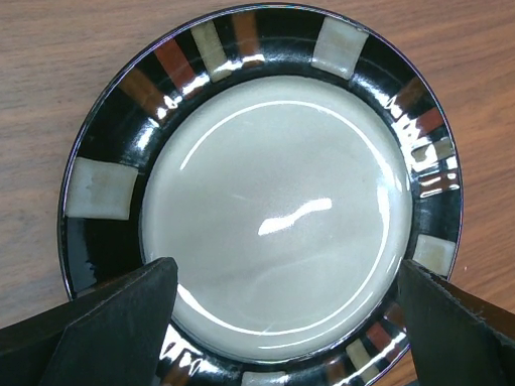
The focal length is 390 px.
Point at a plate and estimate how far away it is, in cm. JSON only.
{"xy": [269, 148], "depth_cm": 21.3}
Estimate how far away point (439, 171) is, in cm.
24.6
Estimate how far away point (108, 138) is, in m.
0.168
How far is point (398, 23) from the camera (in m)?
0.246
